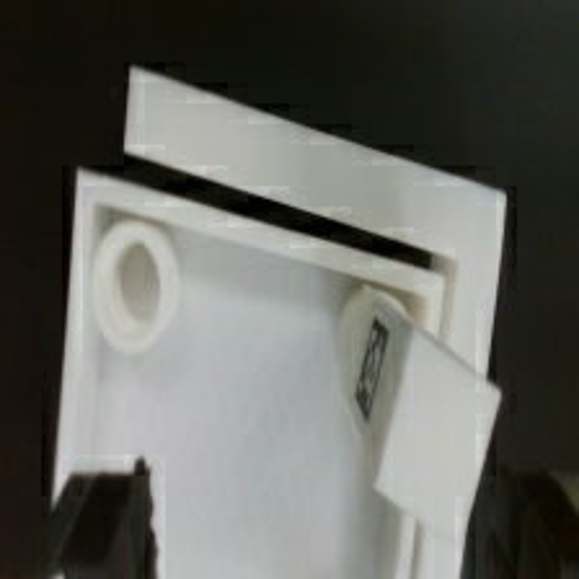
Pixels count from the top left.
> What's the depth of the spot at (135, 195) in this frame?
~18.1cm
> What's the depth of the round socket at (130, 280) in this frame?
~20.1cm
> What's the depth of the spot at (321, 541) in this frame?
~21.9cm
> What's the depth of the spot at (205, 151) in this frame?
~18.2cm
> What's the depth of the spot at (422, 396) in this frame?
~12.6cm
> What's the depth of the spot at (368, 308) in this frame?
~17.7cm
